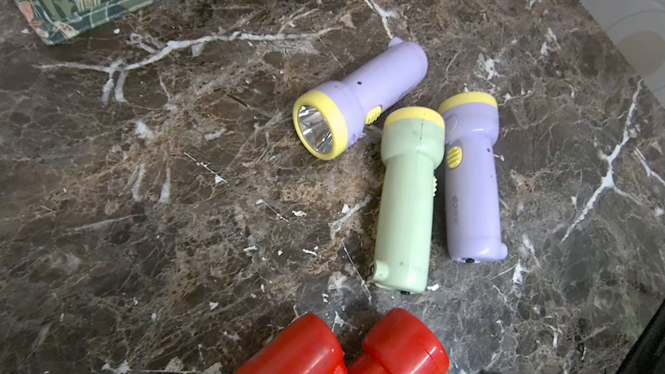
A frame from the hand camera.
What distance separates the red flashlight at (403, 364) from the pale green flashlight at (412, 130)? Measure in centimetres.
My estimate is 14 centimetres.
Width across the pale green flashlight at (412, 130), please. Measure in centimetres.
Somewhere near 4 centimetres.
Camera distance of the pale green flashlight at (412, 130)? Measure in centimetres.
It's roughly 23 centimetres from the lens.
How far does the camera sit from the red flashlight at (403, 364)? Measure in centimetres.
It's 18 centimetres away.
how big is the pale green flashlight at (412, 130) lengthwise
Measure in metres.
About 0.12 metres.
